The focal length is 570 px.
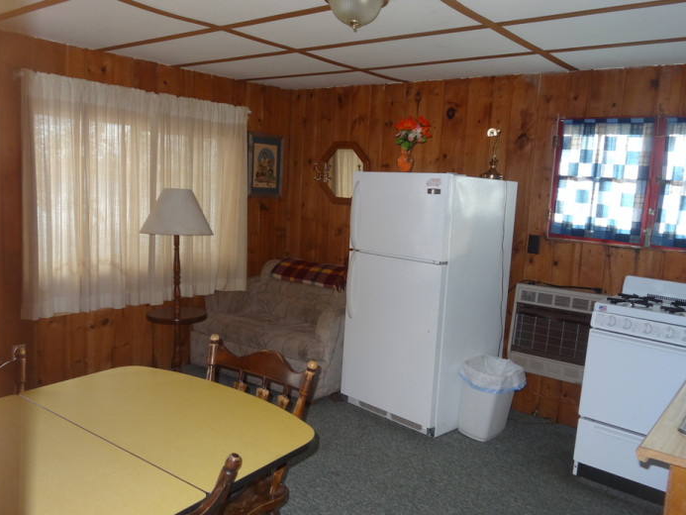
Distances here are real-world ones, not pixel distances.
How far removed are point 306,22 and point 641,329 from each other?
2.27 metres

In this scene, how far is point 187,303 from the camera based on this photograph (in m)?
4.53

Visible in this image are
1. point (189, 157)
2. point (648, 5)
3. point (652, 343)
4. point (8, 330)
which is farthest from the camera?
point (189, 157)

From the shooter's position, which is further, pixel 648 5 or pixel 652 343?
pixel 652 343

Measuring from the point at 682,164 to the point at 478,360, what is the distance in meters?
1.68

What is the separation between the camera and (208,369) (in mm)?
2252

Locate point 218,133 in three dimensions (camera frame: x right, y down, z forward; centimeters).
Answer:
(-97, -97, 444)

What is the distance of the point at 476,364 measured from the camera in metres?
3.61

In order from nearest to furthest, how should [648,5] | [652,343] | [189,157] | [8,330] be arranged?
[648,5], [652,343], [8,330], [189,157]

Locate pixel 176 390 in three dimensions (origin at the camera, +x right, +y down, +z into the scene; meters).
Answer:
(-0.61, 0.49, 2.09)

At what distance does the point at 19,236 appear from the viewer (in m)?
3.53

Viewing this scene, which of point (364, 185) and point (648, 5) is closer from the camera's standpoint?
point (648, 5)

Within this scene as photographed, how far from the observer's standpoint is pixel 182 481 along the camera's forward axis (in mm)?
1469

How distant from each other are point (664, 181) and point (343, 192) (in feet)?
7.96

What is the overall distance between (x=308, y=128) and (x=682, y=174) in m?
2.97

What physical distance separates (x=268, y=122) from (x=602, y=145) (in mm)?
2725

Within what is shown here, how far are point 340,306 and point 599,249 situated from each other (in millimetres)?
1773

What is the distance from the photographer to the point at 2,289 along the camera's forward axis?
348cm

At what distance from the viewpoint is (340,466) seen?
3.07 m

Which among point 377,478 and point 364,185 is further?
point 364,185

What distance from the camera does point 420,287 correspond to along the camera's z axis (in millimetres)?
3449

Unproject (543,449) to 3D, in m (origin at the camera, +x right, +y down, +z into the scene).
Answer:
(1.22, 1.16, 3.42)

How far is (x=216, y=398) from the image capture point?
203 centimetres
